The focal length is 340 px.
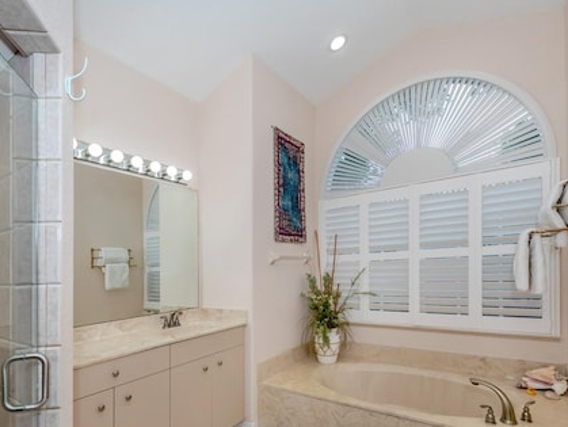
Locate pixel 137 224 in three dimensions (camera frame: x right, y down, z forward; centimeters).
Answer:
(-102, 10, 240)

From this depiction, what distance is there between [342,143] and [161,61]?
5.39 ft

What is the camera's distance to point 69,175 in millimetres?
1333

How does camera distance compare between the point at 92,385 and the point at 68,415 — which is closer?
the point at 68,415

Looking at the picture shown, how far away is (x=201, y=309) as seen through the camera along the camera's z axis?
2678mm

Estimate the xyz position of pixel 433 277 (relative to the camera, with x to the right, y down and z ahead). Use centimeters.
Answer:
(120, 53, 270)

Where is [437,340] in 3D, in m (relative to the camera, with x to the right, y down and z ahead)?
(1.24, 1.05, 2.64)

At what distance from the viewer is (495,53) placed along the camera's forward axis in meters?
2.71

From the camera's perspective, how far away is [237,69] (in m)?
2.77

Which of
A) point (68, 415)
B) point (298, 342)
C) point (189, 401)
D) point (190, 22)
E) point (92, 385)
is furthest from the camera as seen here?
point (298, 342)

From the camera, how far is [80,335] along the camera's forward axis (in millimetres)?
1979

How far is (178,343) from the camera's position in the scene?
1.99m

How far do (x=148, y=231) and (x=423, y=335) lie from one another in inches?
91.1

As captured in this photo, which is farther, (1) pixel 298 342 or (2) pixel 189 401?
(1) pixel 298 342

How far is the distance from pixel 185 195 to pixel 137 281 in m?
0.77

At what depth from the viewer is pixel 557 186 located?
194 cm

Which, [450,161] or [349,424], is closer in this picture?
[349,424]

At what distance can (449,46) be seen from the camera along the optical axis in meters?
2.90

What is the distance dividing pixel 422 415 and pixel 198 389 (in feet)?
4.51

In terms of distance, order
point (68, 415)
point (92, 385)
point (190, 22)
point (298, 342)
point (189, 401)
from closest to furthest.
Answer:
point (68, 415)
point (92, 385)
point (189, 401)
point (190, 22)
point (298, 342)

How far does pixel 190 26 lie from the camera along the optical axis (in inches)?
94.4

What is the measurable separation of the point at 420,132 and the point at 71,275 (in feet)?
8.95

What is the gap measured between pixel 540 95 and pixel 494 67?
0.40 m
